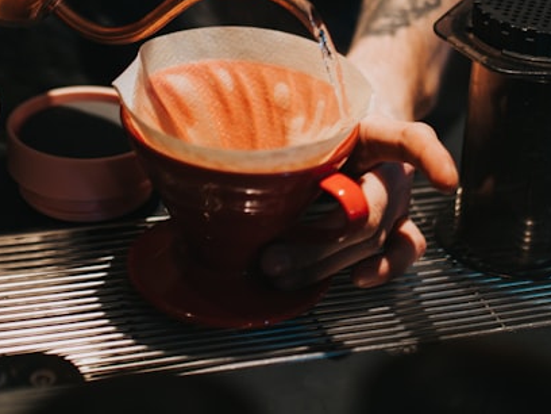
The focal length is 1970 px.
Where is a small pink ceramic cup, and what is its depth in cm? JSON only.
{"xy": [74, 156], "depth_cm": 99.1}
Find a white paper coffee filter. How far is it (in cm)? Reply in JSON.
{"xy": [241, 96], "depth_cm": 93.4}
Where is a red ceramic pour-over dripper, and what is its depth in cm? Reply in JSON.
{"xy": [235, 164], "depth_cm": 86.6}
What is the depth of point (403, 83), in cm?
105.8
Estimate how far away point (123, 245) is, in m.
0.967
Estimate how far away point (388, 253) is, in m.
0.928
